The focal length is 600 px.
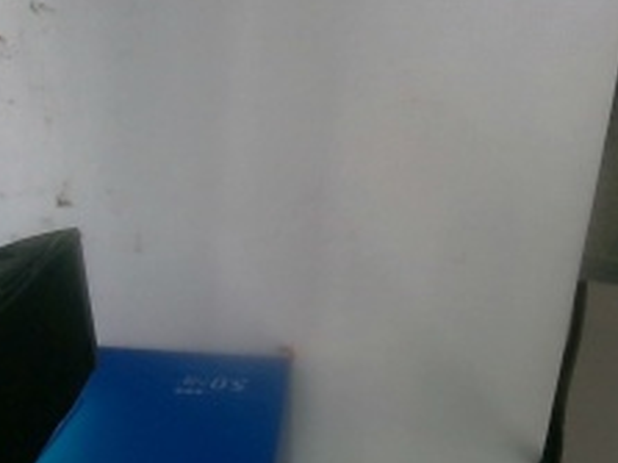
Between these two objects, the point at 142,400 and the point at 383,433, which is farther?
the point at 383,433

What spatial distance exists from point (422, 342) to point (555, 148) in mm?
118

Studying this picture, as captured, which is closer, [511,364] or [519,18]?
[519,18]

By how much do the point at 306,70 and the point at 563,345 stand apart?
194 mm

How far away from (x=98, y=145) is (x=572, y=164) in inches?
8.85

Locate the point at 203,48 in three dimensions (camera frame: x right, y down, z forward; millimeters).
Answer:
(-47, -82, 271)

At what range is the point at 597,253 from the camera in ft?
1.367

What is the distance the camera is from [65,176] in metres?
0.294

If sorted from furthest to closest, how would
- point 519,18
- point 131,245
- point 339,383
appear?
1. point 339,383
2. point 131,245
3. point 519,18

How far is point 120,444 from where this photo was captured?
0.254m

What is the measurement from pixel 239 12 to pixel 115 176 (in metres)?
0.098

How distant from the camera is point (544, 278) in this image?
0.301 m

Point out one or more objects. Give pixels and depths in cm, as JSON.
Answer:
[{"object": "blue box", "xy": [164, 450], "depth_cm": 25.1}]

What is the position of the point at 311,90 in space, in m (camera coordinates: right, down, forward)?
(0.001, -0.065, 0.275)

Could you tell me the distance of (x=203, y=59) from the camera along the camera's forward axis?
0.895 feet

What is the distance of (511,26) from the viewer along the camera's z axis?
0.262 metres

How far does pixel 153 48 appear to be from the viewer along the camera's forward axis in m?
0.272

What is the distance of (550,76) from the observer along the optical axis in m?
0.268
